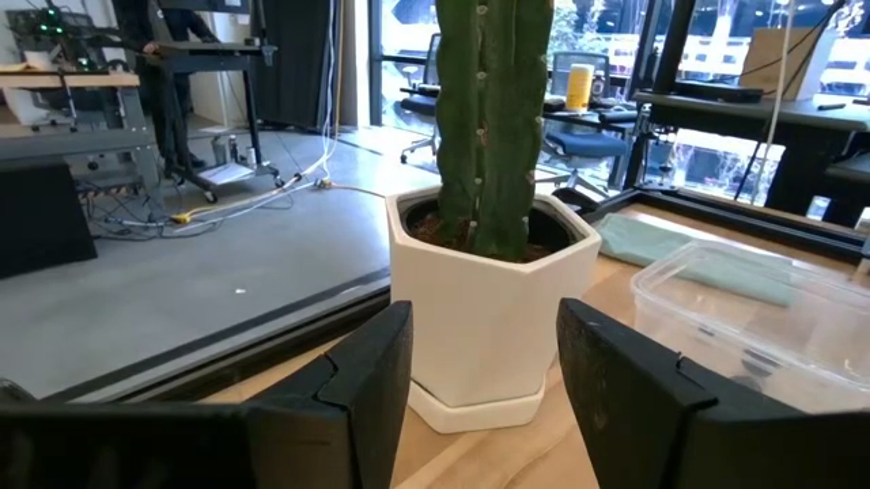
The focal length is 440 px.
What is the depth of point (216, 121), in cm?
388.9
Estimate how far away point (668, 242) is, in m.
0.602
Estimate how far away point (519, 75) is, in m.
0.228
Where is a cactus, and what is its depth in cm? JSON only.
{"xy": [494, 29], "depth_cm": 22.0}
